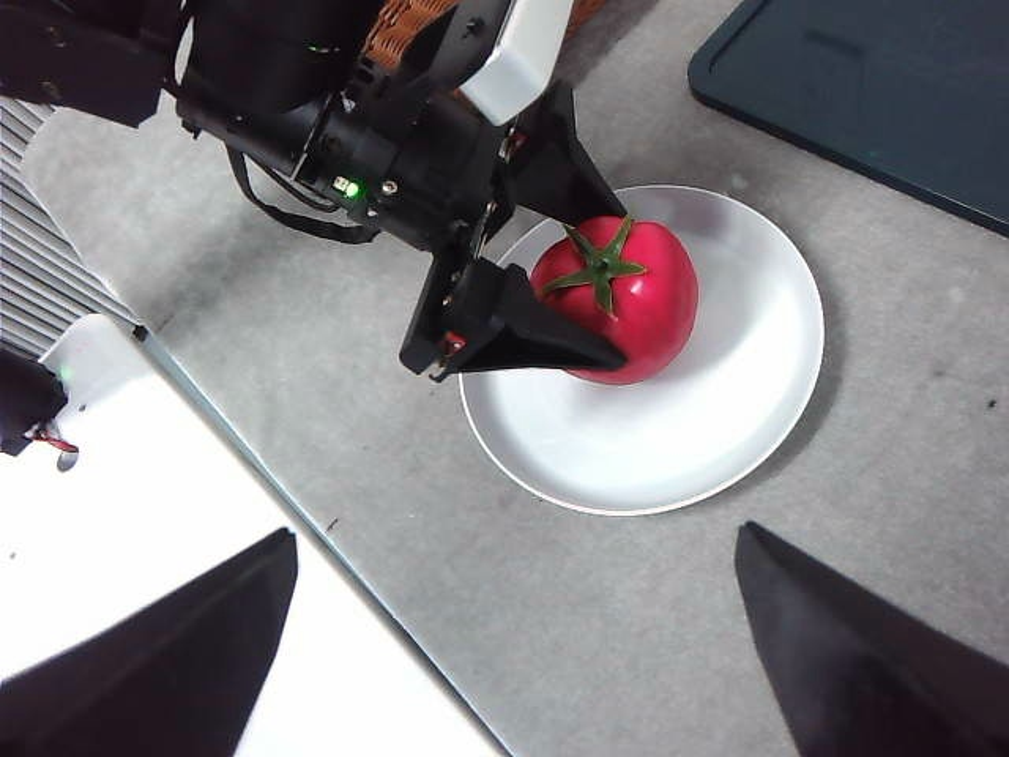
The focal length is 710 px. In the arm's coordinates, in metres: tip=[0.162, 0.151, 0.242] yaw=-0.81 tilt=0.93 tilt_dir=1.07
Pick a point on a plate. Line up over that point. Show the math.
Plate: pixel (656, 445)
Spot straight below the gripper: (705, 680)
Gap right in the picture ≈ -0.010 m
Gap up in the picture ≈ 0.106 m
Picture right, in the arm's axes = (cos(yaw), sin(yaw)) = (cos(-0.81), sin(-0.81)) = (0.689, -0.724)
Picture up, in the arm's axes = (-sin(yaw), cos(yaw)) = (0.724, 0.689)
Move = gap right * picture right + gap up * picture up = -0.010 * (0.689, -0.724) + 0.106 * (0.724, 0.689) = (0.070, 0.080) m
Target = tip + move = (0.162, 0.151) + (0.070, 0.080) = (0.232, 0.231) m
Distance to move = sqrt(0.070^2 + 0.080^2) = 0.106 m
Lined up to begin with (within 0.02 m)? 0.106 >= 0.02, so no
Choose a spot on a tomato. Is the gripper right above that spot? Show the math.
Tomato: pixel (621, 276)
Spot straight below the gripper: (705, 680)
Gap right in the picture ≈ -0.006 m
Gap up in the picture ≈ 0.152 m
Picture right, in the arm's axes = (cos(yaw), sin(yaw)) = (cos(-0.81), sin(-0.81)) = (0.689, -0.724)
Picture up, in the arm's axes = (-sin(yaw), cos(yaw)) = (0.724, 0.689)
Move = gap right * picture right + gap up * picture up = -0.006 * (0.689, -0.724) + 0.152 * (0.724, 0.689) = (0.106, 0.109) m
Target = tip + move = (0.162, 0.151) + (0.106, 0.109) = (0.268, 0.260) m
Distance to move = sqrt(0.106^2 + 0.109^2) = 0.152 m
Lined up (within 0.02 m)? 0.152 >= 0.02, so no
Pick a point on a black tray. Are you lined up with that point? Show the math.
Black tray: pixel (891, 87)
Spot straight below the gripper: (705, 680)
Gap right in the picture ≈ 0.134 m
Gap up in the picture ≈ 0.288 m
Picture right, in the arm's axes = (cos(yaw), sin(yaw)) = (cos(-0.81), sin(-0.81)) = (0.689, -0.724)
Picture up, in the arm's axes = (-sin(yaw), cos(yaw)) = (0.724, 0.689)
Move = gap right * picture right + gap up * picture up = 0.134 * (0.689, -0.724) + 0.288 * (0.724, 0.689) = (0.301, 0.101) m
Target = tip + move = (0.162, 0.151) + (0.301, 0.101) = (0.463, 0.252) m
Distance to move = sqrt(0.301^2 + 0.101^2) = 0.317 m
Lined up (within 0.02 m)? 0.317 >= 0.02, so no
